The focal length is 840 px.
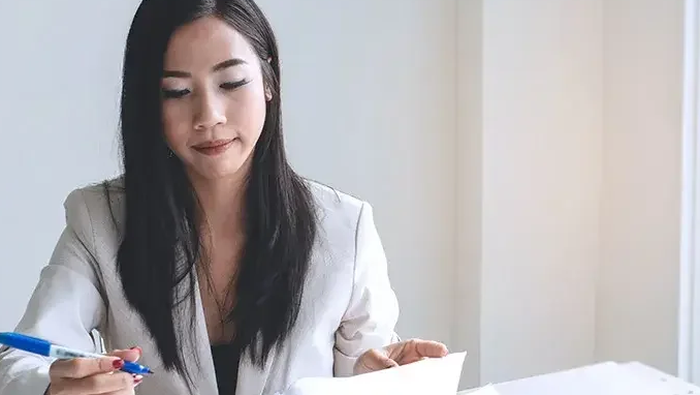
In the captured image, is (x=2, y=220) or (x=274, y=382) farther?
(x=2, y=220)

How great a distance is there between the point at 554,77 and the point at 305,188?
1070 millimetres

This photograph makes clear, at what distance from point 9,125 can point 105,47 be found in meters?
0.30

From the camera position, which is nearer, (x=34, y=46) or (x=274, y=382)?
(x=274, y=382)

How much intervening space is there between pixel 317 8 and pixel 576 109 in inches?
28.1

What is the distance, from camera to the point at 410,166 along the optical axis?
2265mm

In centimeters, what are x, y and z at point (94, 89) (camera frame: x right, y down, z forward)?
(-62, -26, 204)

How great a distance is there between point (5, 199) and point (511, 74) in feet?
4.20

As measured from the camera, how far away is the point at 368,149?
2230mm

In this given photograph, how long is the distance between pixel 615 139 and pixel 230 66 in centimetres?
131

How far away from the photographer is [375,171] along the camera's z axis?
224 cm

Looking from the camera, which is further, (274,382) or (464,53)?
(464,53)

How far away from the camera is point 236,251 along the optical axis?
124 centimetres

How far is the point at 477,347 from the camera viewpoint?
2202 millimetres

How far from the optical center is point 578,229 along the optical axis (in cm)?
221

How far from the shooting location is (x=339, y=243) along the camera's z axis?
4.18 ft

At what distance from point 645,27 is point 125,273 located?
1389 millimetres

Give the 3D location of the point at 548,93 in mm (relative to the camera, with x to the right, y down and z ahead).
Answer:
(507, -265, 2152)

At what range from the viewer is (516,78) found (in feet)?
6.99

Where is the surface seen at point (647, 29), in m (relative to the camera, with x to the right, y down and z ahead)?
(0.69, -0.39, 1.97)

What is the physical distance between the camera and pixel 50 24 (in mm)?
1989
